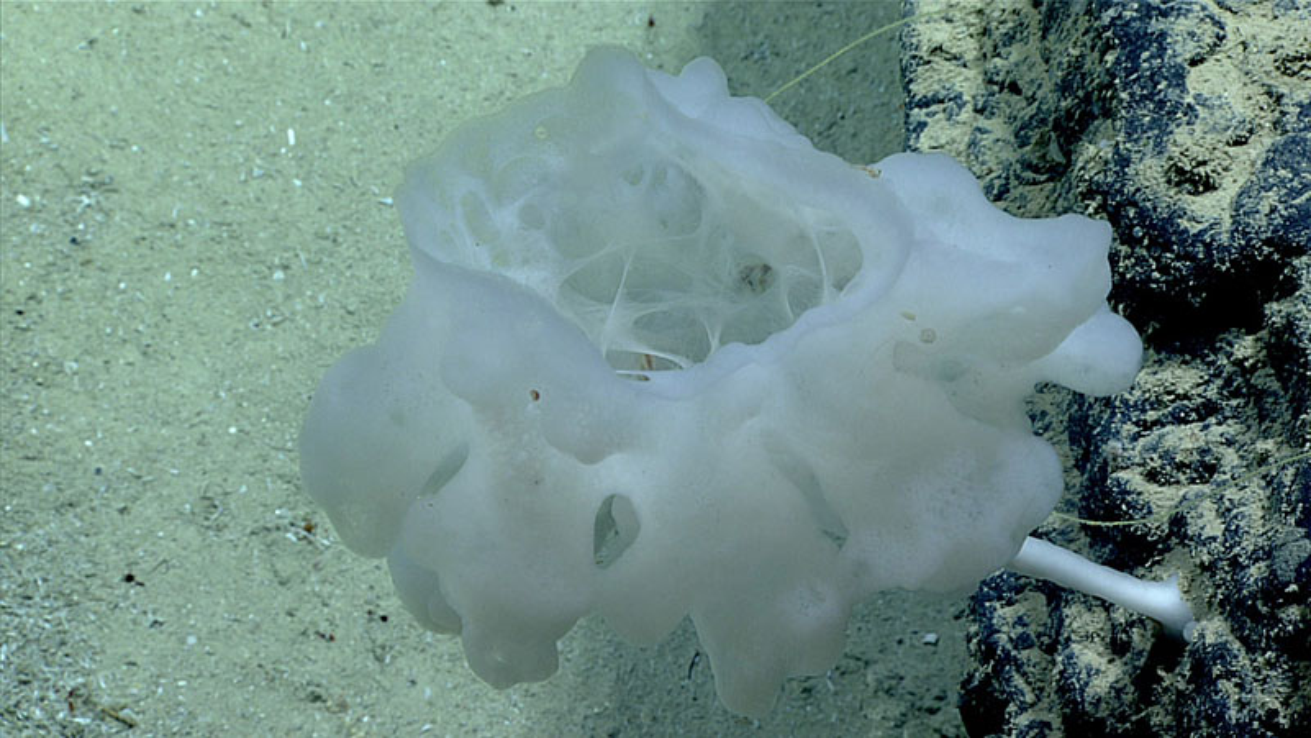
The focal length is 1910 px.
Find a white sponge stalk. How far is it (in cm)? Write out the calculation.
Pixel: (1108, 584)
Opposite edges: (1020, 550), (1195, 619)
Apparent size = √((1195 - 1020)² + (619 - 550)²) = 188 px
True size ≈ 5.8 cm
Distance from the camera = focal length · true size / apparent size = 1910 · 5.8 / 188 = 58.9 cm
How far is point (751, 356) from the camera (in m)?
0.478
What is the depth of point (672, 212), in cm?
53.8
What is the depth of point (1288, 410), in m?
0.572
